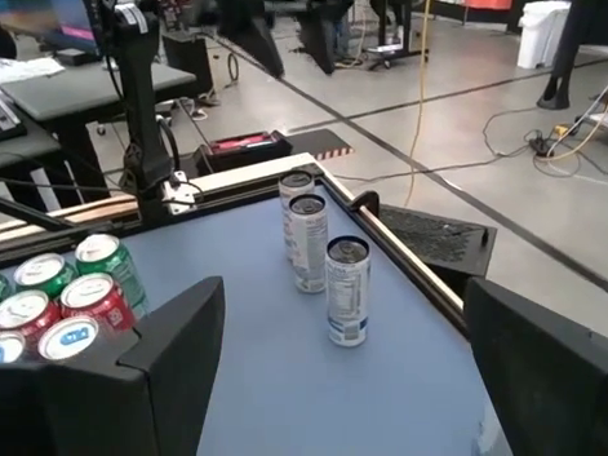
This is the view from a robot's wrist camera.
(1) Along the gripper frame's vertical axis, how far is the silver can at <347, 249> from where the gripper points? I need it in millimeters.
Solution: 159mm down
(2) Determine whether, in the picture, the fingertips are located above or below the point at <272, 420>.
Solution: above
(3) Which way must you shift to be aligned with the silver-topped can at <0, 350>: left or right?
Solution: left
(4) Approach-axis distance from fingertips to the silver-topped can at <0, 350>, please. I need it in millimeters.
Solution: 216mm
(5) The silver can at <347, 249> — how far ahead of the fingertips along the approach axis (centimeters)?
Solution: 38.3cm
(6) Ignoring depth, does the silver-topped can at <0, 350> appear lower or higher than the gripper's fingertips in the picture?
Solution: lower
